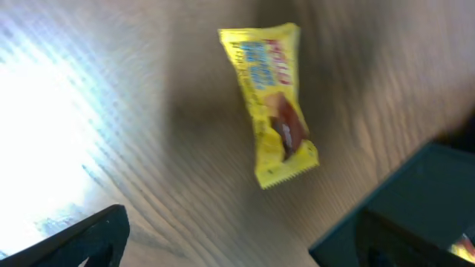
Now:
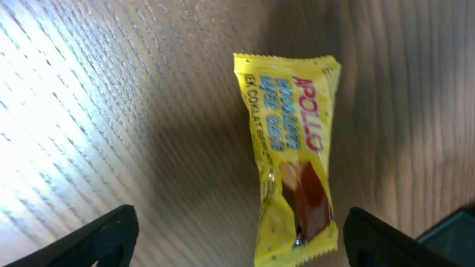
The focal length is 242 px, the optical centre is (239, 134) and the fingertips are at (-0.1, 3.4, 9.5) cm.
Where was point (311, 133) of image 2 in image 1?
[282, 73]
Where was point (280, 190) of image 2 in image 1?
[268, 123]
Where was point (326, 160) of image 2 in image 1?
[296, 91]
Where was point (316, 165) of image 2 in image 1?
[288, 93]
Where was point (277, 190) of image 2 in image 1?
[267, 125]
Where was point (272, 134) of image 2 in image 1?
[254, 79]
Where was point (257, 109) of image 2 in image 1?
[242, 63]
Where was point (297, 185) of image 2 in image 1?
[277, 112]
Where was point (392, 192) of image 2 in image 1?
[363, 129]
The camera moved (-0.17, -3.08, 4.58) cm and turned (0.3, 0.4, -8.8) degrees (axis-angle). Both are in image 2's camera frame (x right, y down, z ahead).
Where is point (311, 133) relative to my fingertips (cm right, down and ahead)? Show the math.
Match in image 1: (282, 73)
Lens distortion: small
Without the rotation = (282, 73) rotated by (-0.3, -0.4, 8.8) degrees = (289, 82)
Shift in y = 82 - 133 = -51 px
Pixels from centre = 82 - 134 = -52 px
Depth = (focal length · move down - pixels from centre · move ahead) / shift = (242 · (-3.08) - (-52) · 4.58) / (-51) = (-745.36 - (-238.16)) / (-51) = -507.2 / (-51) = 9.9 cm
Right of the camera = (x - centre x) · depth / focal length = (311 - 239) · 9.9 / 242 = 2.9 cm
Down from the camera = (y - centre y) · depth / focal length = (133 - 134) · 9.9 / 242 = 0.0 cm
From the fingertips = (right, down, depth) - fingertips = (2.9, 0.0, 9.9) - (-0.1, 3.4, 9.5) = (3.0, -3.4, 0.4) cm
Is that point where the fingertips would close? no
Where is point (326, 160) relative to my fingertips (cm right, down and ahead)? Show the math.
Match in image 1: (296, 91)
Lens distortion: small
Without the rotation = (296, 91) rotated by (-0.3, -0.4, 8.8) degrees = (300, 101)
Shift in y = 101 - 160 = -59 px
Pixels from centre = 101 - 134 = -33 px
Depth = (focal length · move down - pixels from centre · move ahead) / shift = (242 · (-3.08) - (-33) · 4.58) / (-59) = (-745.36 - (-151.14)) / (-59) = -594.22 / (-59) = 10.1 cm
Right of the camera = (x - centre x) · depth / focal length = (326 - 239) · 10.1 / 242 = 3.6 cm
Down from the camera = (y - centre y) · depth / focal length = (160 - 134) · 10.1 / 242 = 1.1 cm
From the fingertips = (right, down, depth) - fingertips = (3.6, 1.1, 10.1) - (-0.1, 3.4, 9.5) = (3.7, -2.3, 0.6) cm
Is that point where the fingertips would close? no
